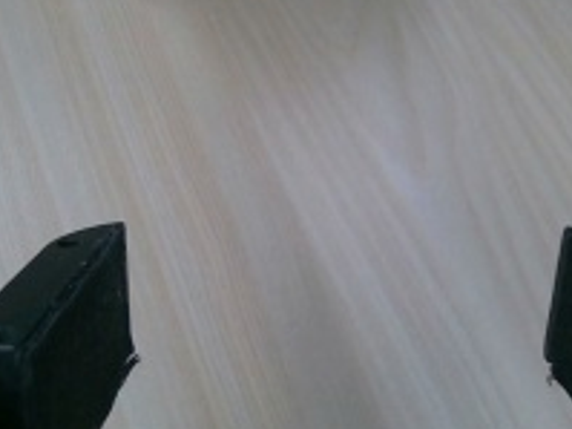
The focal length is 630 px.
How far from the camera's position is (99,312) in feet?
0.281

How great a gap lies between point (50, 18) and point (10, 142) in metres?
0.054

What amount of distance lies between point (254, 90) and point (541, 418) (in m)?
0.160

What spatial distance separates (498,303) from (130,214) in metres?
0.139

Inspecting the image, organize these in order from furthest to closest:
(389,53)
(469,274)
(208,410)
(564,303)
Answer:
(389,53)
(469,274)
(208,410)
(564,303)

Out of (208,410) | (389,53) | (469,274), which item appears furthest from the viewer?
(389,53)

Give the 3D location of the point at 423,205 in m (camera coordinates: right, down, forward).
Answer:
(0.052, -0.003, 0.239)

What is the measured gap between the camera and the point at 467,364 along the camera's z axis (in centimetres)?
22.4

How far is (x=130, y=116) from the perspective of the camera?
0.239 m

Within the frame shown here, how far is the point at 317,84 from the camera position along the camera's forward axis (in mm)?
249

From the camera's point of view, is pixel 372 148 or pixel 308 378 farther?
pixel 372 148

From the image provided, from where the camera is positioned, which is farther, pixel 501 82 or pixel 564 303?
pixel 501 82

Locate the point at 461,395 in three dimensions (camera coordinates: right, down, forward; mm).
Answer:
(62, 64, 220)

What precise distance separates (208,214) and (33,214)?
63 millimetres

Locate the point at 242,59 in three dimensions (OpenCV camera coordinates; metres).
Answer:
(-0.017, -0.062, 0.249)

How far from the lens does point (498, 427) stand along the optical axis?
21.8cm

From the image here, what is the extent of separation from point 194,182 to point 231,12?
74mm

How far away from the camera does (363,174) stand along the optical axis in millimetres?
240

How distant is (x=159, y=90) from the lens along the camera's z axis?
243 millimetres

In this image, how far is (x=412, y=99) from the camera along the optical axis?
251mm

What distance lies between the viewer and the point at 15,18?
0.246 metres

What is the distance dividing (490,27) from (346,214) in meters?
0.105
